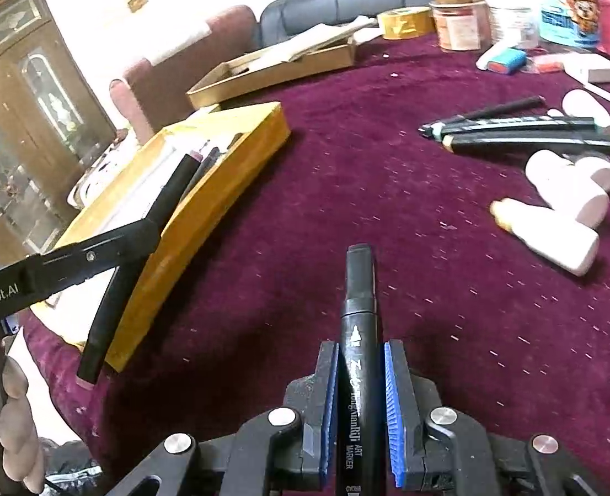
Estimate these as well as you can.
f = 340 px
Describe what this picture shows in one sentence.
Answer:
A gripper holds a black art marker above a cloth-covered table, with a yellow tray on the left and more markers, white bottles and jars on the right.
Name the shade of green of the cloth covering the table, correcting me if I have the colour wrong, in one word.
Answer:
Purple
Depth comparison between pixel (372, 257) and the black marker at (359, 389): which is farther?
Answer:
pixel (372, 257)
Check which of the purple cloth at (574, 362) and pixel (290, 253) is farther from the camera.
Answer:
pixel (290, 253)
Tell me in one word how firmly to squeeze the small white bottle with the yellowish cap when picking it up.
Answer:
Gently
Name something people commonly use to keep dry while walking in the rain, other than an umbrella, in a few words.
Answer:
A waterproof raincoat
